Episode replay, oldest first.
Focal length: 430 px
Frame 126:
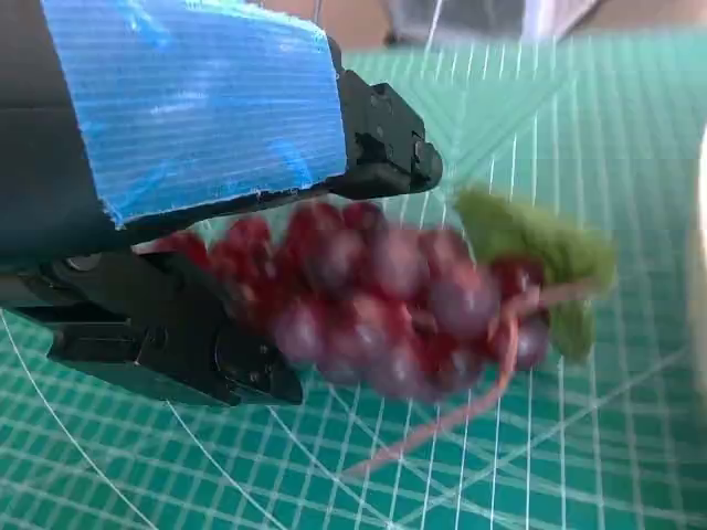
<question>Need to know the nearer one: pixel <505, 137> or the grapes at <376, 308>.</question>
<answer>the grapes at <376, 308></answer>
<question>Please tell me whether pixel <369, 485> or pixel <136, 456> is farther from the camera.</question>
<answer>pixel <136, 456></answer>
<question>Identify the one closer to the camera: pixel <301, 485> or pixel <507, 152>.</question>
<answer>pixel <301, 485></answer>
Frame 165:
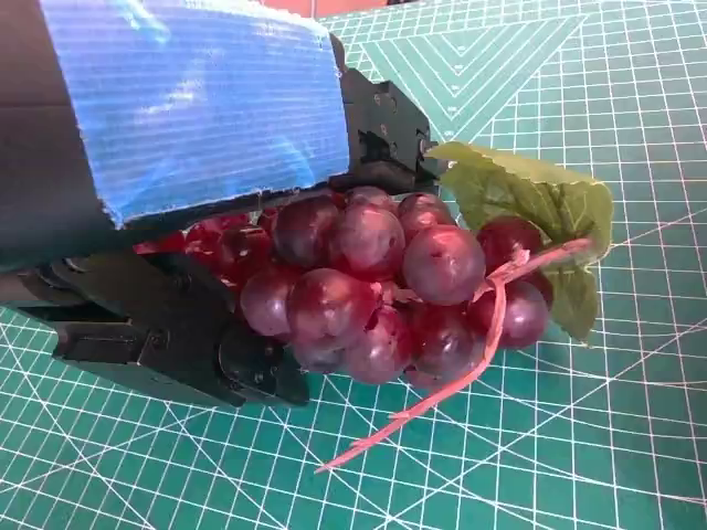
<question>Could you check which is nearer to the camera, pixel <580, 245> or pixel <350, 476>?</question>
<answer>pixel <580, 245></answer>
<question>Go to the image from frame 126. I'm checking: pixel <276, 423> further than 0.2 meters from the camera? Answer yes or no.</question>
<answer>no</answer>
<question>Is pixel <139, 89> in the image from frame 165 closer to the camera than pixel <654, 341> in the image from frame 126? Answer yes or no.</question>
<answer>yes</answer>
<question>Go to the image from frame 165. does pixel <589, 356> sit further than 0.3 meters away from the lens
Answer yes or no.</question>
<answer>no</answer>
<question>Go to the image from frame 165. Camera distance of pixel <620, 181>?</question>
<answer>roughly 0.159 meters</answer>
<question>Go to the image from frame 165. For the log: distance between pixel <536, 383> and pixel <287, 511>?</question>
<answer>roughly 0.081 meters</answer>
